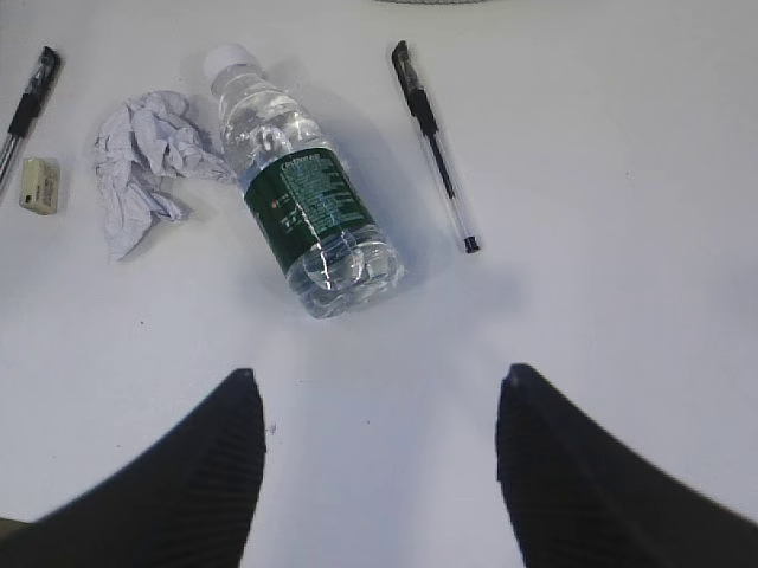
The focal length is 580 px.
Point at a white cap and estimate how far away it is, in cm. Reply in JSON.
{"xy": [225, 56], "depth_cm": 35.5}
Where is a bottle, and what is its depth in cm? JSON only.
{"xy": [338, 260], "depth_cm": 30.5}
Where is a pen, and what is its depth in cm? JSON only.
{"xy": [411, 88], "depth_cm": 37.8}
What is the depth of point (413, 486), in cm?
32.8
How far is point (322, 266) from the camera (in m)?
0.30
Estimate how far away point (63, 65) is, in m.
0.42
